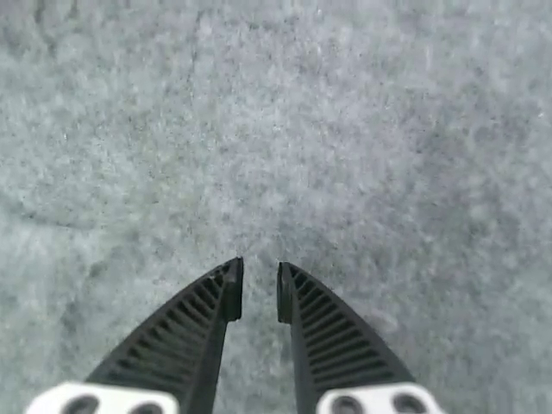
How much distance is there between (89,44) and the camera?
168 millimetres

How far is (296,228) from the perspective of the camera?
153mm

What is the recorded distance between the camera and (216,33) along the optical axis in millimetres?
172

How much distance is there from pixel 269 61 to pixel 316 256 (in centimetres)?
8.7

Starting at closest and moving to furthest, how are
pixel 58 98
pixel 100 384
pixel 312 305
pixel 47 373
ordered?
pixel 100 384
pixel 312 305
pixel 47 373
pixel 58 98

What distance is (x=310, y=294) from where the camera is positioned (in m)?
0.114

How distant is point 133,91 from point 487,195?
0.153m

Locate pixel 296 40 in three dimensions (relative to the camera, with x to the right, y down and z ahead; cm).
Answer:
(0.5, -7.4, 17.3)

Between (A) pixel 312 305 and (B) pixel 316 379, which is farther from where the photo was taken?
(A) pixel 312 305

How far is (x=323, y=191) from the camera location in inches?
6.17

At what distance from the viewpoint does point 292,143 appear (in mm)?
161

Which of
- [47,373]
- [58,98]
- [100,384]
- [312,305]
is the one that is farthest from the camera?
[58,98]

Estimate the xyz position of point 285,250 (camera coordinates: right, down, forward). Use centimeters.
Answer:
(0.0, 1.7, 15.1)

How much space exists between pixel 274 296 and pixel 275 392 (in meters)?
0.033

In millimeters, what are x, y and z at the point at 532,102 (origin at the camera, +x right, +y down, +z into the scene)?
(109, -46, 171)

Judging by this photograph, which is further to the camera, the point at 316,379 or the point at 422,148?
the point at 422,148

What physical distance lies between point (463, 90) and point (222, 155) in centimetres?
10.8

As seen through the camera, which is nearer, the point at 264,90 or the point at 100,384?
the point at 100,384

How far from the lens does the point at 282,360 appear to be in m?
0.142

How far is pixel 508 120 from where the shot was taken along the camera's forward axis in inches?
6.62

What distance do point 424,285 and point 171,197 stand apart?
10.5 centimetres

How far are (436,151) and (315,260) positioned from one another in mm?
69

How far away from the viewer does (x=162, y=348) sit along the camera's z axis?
0.299ft
